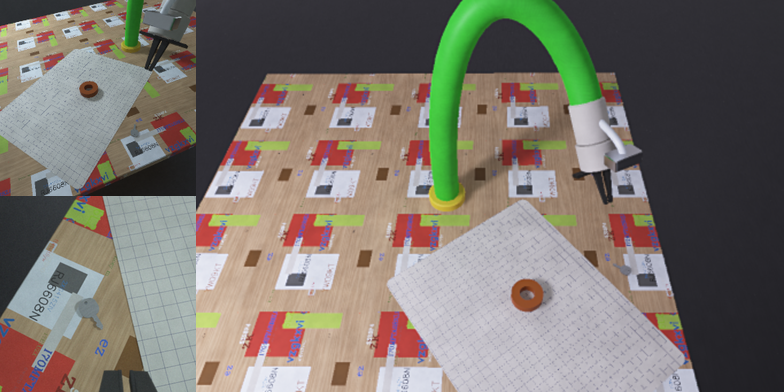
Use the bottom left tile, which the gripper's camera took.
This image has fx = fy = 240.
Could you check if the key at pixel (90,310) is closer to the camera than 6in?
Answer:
no
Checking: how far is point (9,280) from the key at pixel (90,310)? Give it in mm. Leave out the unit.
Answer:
796
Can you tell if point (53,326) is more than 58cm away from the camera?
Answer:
no
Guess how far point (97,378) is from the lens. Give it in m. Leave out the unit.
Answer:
0.263
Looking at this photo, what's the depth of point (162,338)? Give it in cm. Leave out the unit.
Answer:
27.3
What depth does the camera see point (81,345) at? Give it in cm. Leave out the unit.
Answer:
27.5
